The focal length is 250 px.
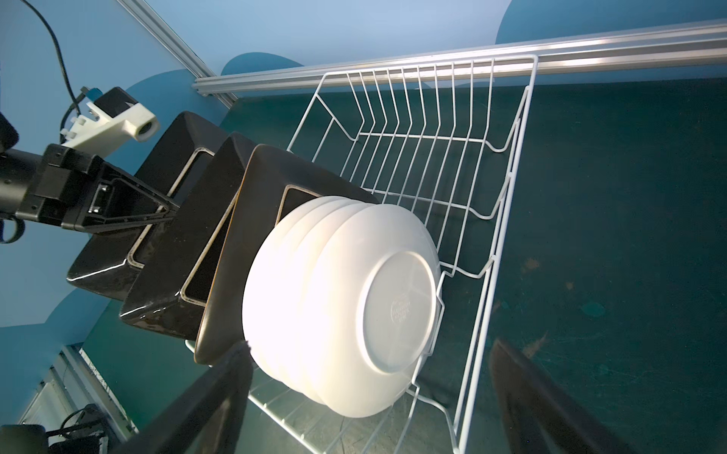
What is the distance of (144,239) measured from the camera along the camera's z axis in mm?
310

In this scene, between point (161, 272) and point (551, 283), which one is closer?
point (161, 272)

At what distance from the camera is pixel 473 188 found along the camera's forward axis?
373 millimetres

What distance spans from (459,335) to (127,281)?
419 millimetres

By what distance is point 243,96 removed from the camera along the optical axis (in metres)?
0.77

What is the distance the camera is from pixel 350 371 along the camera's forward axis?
0.22m

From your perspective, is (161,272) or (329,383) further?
(161,272)

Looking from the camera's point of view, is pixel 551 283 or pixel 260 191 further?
pixel 551 283

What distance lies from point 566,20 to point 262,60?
607mm

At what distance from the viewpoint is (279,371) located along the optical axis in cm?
23.0

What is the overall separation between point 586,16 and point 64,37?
0.95 meters

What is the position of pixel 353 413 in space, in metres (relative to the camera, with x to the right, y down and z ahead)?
(-0.009, 0.172, 0.233)

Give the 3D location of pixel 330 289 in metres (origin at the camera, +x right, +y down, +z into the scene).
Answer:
(-0.028, 0.060, 0.212)

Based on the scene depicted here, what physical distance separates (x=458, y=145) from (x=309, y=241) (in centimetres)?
29.9

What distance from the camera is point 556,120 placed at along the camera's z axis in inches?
14.72

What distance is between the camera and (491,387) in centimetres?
28.1

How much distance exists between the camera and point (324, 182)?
295 millimetres
